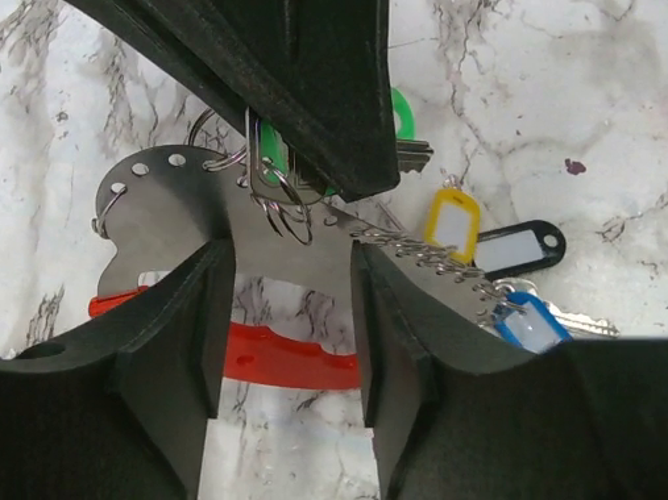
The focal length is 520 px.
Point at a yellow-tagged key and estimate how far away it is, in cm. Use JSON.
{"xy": [456, 213], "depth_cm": 22.6}
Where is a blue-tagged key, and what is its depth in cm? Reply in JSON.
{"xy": [531, 329], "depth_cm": 21.1}
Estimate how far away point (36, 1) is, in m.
0.34
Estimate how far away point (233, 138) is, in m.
0.28
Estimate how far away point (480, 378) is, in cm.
4.6
